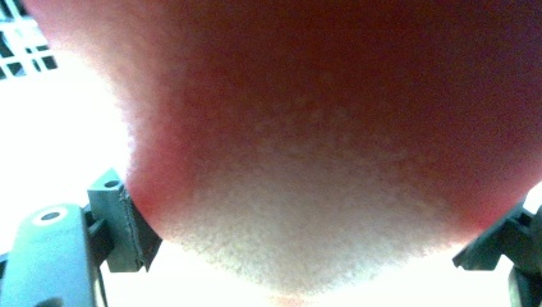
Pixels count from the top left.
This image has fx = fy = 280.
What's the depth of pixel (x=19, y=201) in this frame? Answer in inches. 8.6 inches
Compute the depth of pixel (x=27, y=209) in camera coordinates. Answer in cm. 21.2 centimeters
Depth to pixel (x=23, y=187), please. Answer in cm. 22.9 centimeters
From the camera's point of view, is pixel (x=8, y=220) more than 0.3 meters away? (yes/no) no
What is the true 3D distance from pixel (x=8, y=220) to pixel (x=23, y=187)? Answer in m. 0.036 meters
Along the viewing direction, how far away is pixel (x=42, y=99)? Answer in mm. 346 millimeters
